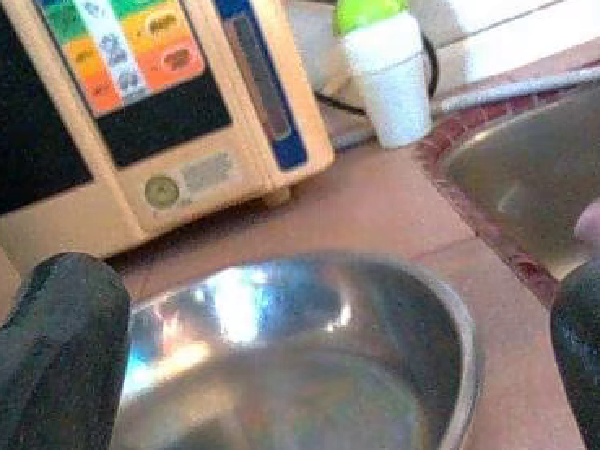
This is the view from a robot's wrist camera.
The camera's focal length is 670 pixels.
The spot at [270, 158] or the spot at [493, 34]: which one is nearer the camera? The spot at [270, 158].
Am I right that the spot at [67, 247] is closer to the camera than the spot at [394, 406], or not? Yes or no? No.
Am I right that the spot at [173, 392] is closer to the camera than the spot at [244, 4], or not? Yes or no? Yes.
distance from camera to the spot at [195, 111]? Roughly is fine. 36 cm.
need distance the spot at [244, 4] to the spot at [394, 406]
Roughly is fine. 23 cm.
